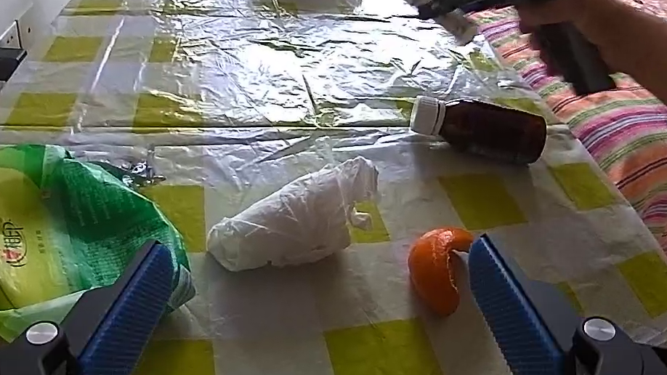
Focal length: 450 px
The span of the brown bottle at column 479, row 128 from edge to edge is 4 cm.
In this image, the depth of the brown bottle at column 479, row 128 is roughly 34 cm.
